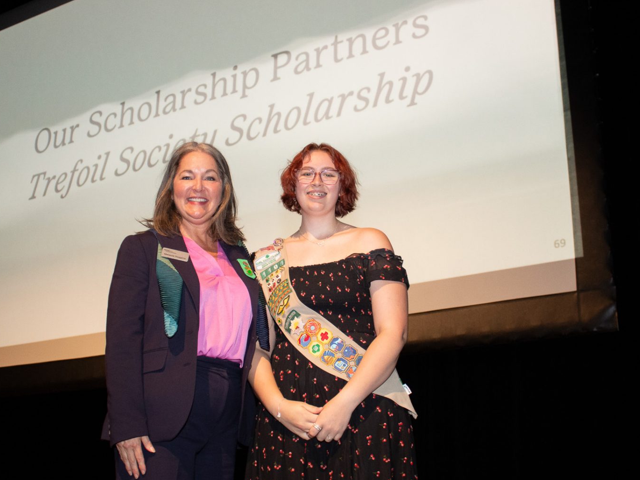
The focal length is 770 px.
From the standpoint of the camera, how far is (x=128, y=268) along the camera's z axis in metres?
1.90

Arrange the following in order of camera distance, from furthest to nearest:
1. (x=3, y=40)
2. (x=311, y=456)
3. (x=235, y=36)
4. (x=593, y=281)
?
(x=3, y=40) > (x=235, y=36) > (x=593, y=281) > (x=311, y=456)

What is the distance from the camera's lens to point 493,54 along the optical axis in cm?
262

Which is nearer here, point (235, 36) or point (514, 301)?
point (514, 301)

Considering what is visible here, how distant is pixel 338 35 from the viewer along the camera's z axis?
9.91 feet

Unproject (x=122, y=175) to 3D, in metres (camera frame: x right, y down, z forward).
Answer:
(-0.87, -0.29, 3.43)

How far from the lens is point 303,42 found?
3.12m

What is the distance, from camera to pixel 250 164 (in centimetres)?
308

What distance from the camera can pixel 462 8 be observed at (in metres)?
2.73

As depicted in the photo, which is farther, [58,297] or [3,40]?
[3,40]

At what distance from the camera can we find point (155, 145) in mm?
3378

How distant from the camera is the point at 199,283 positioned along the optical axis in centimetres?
195

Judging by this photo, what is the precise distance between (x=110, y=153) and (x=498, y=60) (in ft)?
5.91

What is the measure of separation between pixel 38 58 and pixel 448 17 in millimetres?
2247

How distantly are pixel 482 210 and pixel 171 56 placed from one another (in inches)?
66.5

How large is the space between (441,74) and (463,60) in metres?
0.09

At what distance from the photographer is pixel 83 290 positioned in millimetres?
3348

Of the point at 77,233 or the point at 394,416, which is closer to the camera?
the point at 394,416

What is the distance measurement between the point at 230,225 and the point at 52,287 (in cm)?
161

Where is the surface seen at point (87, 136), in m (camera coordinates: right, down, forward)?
(-1.08, -0.48, 3.61)

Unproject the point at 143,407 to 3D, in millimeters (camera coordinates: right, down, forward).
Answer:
(-412, 390, 1814)

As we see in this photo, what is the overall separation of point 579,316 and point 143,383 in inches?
51.4

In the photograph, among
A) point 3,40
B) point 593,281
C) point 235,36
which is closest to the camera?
point 593,281
